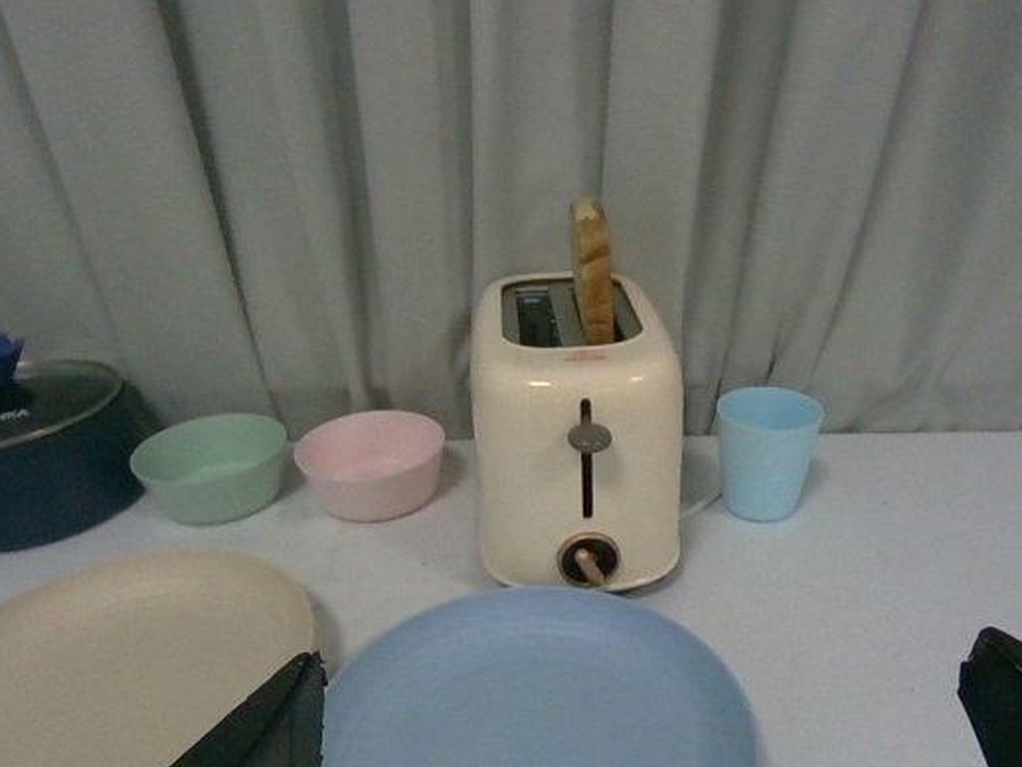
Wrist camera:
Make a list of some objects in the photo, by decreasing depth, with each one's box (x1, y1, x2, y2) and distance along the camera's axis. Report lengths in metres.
green bowl: [130, 413, 287, 526], 0.687 m
pink bowl: [295, 409, 445, 522], 0.679 m
light blue cup: [716, 387, 824, 522], 0.554 m
bread slice: [571, 198, 615, 344], 0.488 m
cream toaster: [470, 273, 682, 591], 0.437 m

